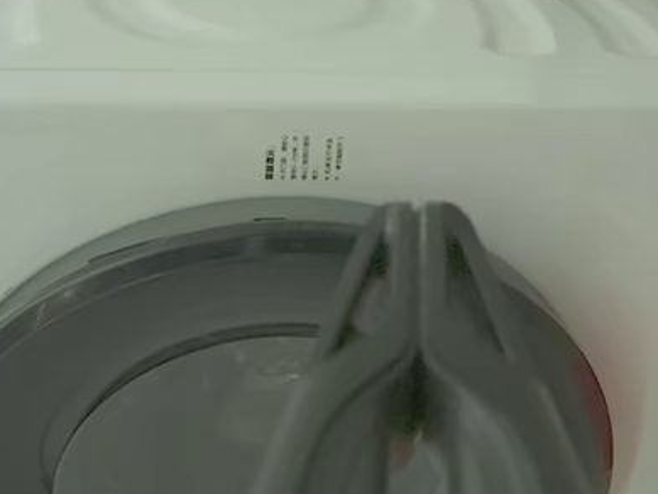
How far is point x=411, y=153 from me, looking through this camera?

About 422 mm.

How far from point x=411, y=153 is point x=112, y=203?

About 150 mm.

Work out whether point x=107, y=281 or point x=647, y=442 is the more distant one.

Point x=647, y=442.

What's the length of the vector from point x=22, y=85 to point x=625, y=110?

About 303 mm.

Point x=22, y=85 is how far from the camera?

About 393 mm.

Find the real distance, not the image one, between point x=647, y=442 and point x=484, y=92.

About 312 mm.

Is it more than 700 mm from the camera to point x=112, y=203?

No.

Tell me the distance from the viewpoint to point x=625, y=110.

About 428 mm.

